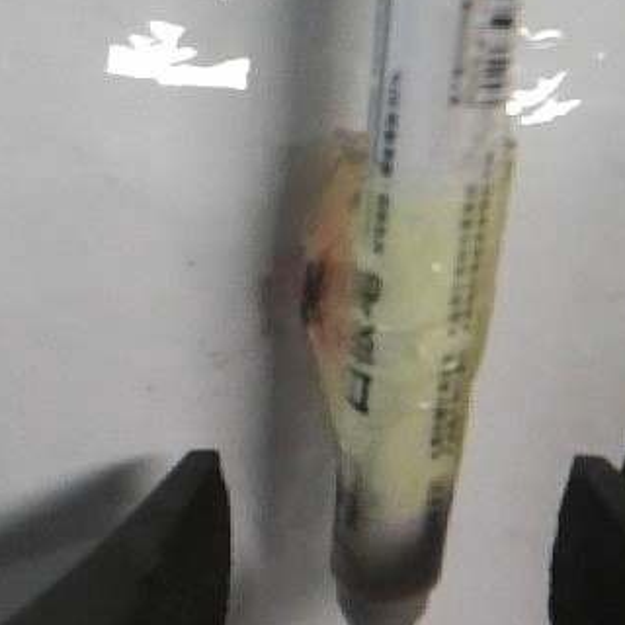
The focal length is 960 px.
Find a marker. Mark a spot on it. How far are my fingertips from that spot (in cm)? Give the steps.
Where the fingertips would meet: pixel (398, 521), depth ≈ 11.6 cm
Marker: pixel (403, 249), depth ≈ 10.9 cm
Forward = object depth - fingertip depth = 10.9 - 11.6 = -0.7 cm
Right of the fingertips ≈ 0.1 cm
Down from the fingertips ≈ -3.3 cm
Straight-line distance = sqrt(forward^2 + right^2 + down^2) = sqrt((-0.7)^2 + 0.1^2 + (-3.3)^2) = 3.4 cm
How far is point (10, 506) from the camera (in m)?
0.12
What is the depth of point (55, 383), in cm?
11.9
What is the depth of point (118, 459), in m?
0.13
